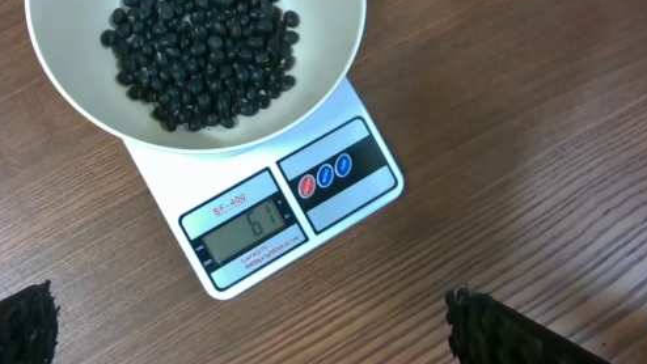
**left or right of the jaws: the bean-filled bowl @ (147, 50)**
left

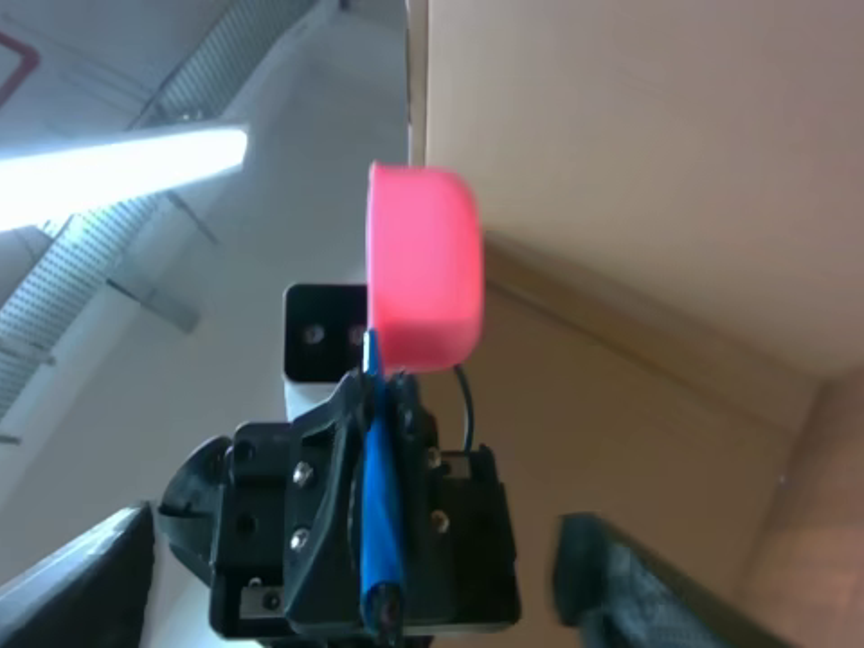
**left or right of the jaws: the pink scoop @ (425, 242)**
right

